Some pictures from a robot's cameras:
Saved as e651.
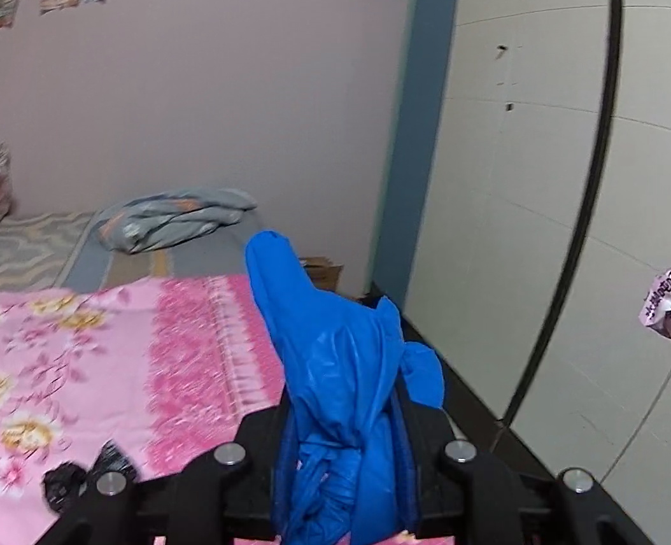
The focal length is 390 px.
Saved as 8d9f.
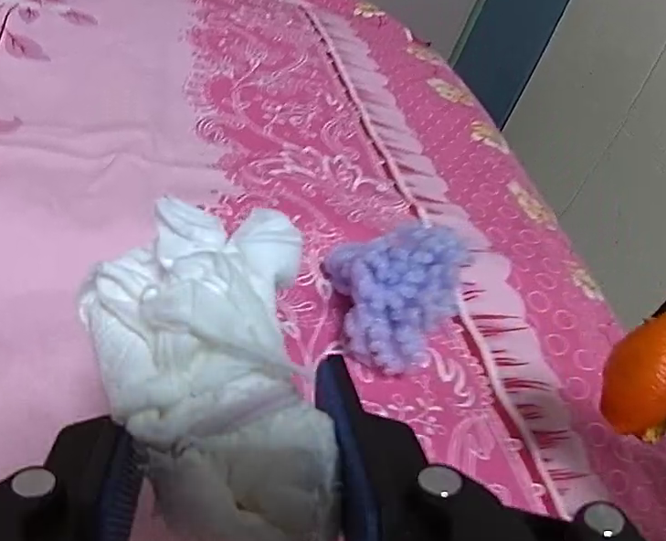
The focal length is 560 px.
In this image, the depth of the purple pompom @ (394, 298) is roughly 224 mm.
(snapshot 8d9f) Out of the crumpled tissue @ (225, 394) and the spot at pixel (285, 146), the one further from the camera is the spot at pixel (285, 146).
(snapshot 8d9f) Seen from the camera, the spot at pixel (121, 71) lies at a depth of 341 mm.
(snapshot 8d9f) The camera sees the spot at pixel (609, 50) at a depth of 1138 mm.
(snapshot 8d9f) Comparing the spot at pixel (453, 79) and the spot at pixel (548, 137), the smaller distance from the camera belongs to the spot at pixel (453, 79).
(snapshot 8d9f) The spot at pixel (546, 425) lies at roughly 258 mm from the camera.
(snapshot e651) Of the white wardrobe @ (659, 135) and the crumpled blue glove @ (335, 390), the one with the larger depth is the white wardrobe.
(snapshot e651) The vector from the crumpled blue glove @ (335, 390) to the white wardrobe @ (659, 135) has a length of 940 mm.
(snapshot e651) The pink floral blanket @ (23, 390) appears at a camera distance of 435 mm.
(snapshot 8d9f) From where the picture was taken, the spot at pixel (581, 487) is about 238 mm away.
